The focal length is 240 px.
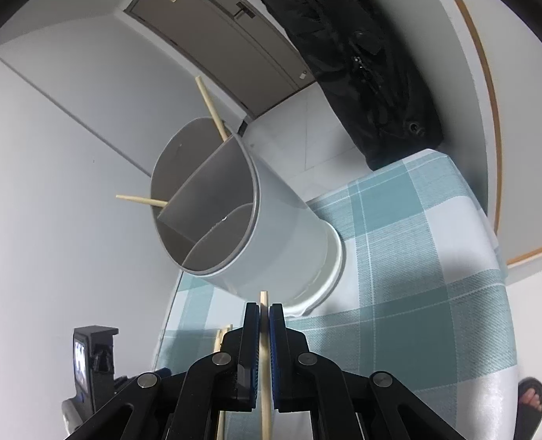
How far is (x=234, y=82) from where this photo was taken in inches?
85.91

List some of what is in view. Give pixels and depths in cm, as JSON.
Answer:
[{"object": "holder", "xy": [258, 211], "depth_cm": 15.4}, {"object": "black bag", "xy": [356, 67], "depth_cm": 25.2}]

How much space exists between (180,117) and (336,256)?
1.909 m

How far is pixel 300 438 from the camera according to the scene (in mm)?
131

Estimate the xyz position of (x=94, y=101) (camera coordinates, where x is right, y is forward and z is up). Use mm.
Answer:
(-1118, 1113, 813)

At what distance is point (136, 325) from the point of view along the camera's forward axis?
3.094ft

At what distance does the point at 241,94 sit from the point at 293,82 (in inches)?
21.73

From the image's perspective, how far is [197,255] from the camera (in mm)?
183

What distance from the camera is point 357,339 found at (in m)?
0.164

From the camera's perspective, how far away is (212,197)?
0.202m

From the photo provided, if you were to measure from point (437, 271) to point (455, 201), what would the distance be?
0.071 meters

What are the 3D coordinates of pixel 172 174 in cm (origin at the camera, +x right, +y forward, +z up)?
(-9.4, 21.7, 4.6)

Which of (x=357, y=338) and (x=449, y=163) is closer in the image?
(x=357, y=338)

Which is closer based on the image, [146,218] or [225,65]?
[146,218]

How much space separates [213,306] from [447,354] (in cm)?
28.7

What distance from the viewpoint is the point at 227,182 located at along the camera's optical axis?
0.637ft

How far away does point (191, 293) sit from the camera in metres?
0.372

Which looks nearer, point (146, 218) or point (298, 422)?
point (298, 422)
